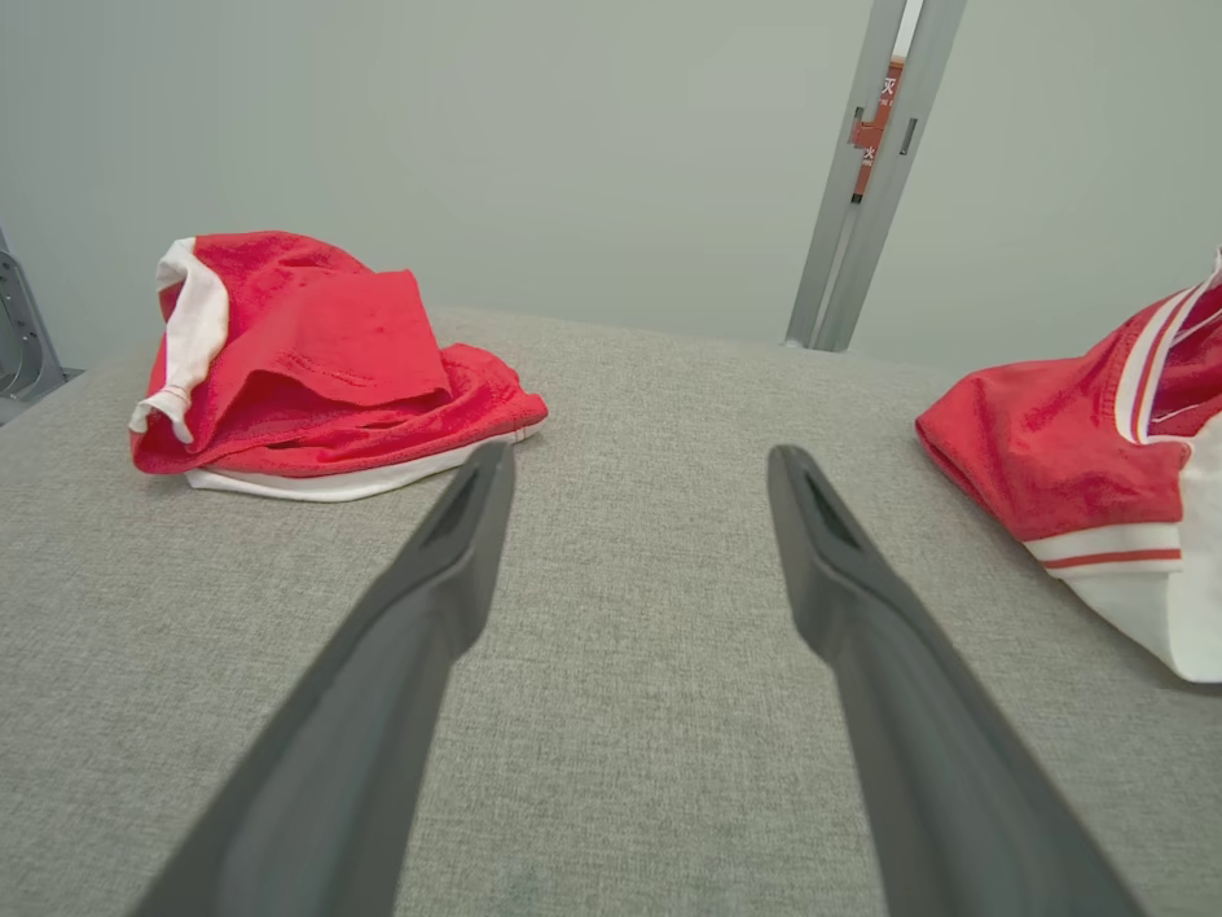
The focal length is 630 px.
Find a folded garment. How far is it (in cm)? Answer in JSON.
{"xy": [310, 362], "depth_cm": 27.9}
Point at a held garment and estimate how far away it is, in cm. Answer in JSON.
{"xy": [1216, 504], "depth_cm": 24.5}
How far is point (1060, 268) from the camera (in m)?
0.699
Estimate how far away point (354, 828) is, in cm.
5.8
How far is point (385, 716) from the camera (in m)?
0.066
